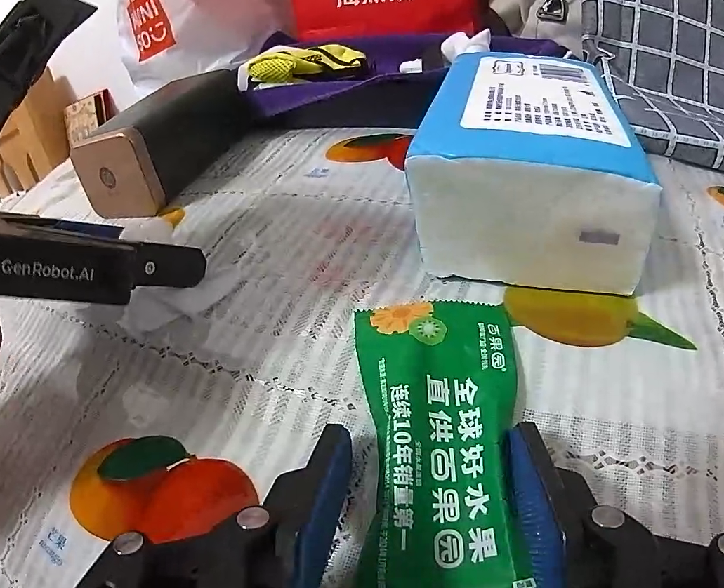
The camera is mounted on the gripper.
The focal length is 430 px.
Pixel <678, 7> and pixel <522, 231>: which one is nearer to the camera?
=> pixel <522, 231>
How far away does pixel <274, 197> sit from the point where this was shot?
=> about 0.249 meters
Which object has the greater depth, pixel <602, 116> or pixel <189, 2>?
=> pixel <189, 2>
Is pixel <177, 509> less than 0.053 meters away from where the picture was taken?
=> no
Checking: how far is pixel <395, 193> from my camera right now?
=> about 0.232 meters
